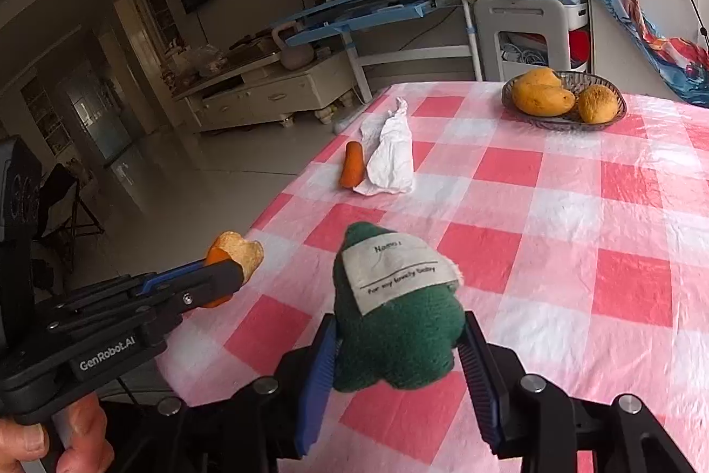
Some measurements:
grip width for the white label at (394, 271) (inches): 1.3
